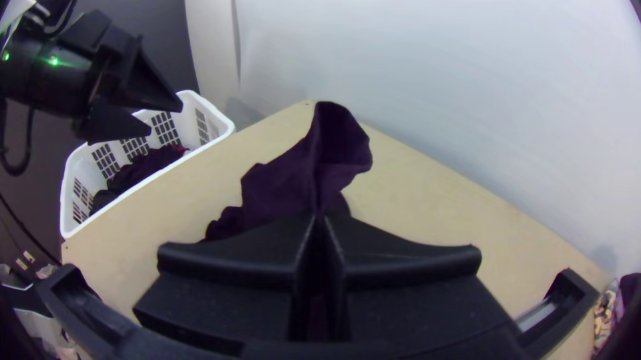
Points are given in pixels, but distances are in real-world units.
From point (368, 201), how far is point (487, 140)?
10.88 inches

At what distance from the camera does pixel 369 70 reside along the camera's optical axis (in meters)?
0.48

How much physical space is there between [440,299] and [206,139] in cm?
81.1

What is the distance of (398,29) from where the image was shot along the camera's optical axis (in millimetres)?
391

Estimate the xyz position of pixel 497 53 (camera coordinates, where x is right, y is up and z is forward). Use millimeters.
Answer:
(311, 177, 286)

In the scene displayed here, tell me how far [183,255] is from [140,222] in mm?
403

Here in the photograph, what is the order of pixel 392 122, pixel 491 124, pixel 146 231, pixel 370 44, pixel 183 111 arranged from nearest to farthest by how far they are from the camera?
1. pixel 146 231
2. pixel 491 124
3. pixel 370 44
4. pixel 392 122
5. pixel 183 111

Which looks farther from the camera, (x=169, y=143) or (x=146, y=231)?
(x=169, y=143)

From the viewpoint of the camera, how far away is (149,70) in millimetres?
138

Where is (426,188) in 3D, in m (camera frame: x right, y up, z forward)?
(0.195, -0.065, 0.388)

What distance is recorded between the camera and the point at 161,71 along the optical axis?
40.23 inches

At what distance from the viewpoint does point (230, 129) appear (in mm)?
521

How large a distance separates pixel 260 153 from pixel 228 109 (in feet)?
2.41

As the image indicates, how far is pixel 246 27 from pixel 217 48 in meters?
0.29

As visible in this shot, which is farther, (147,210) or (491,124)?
(491,124)

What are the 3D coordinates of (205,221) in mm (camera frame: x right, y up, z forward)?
(-182, -109, 318)

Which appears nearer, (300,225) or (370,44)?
(300,225)

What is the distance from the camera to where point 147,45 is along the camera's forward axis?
87.3 centimetres

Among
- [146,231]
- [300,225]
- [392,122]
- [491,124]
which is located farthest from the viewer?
[392,122]

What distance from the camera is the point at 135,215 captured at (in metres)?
0.30

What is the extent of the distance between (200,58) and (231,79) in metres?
0.35

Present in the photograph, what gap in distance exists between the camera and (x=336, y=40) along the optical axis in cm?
49.3

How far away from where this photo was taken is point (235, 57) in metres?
0.81
